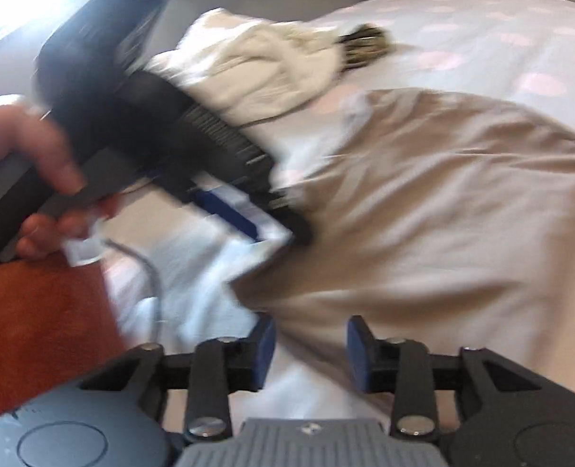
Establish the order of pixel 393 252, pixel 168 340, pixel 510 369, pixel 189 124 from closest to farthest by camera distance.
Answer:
1. pixel 510 369
2. pixel 189 124
3. pixel 393 252
4. pixel 168 340

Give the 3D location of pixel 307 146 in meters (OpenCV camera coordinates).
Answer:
(0.020, -0.088, 0.353)

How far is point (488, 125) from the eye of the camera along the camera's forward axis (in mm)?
251

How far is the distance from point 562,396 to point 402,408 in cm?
3.6

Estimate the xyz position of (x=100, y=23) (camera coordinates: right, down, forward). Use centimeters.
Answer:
(-9.8, -10.8, 14.1)

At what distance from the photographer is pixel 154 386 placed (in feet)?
0.246

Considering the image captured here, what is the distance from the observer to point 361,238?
0.220 metres

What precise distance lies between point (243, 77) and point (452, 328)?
38.5cm

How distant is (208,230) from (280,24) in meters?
0.361

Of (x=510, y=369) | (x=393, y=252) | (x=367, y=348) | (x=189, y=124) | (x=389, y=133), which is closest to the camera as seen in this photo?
(x=510, y=369)

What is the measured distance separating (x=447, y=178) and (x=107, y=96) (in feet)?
0.703

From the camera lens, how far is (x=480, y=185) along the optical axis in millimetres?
211

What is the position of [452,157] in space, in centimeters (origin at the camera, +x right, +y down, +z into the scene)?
(12.1, -5.7, 23.8)

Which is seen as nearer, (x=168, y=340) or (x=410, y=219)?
(x=410, y=219)

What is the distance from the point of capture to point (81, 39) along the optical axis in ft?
0.447

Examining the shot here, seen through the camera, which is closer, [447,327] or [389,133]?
[447,327]

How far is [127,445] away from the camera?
0.159 ft

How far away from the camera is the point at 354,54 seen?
0.486m

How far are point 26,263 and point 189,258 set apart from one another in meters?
0.154

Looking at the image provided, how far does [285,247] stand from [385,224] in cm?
6.5

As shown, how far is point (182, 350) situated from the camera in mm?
230

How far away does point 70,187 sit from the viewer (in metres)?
0.151

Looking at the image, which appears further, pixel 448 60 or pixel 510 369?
pixel 448 60
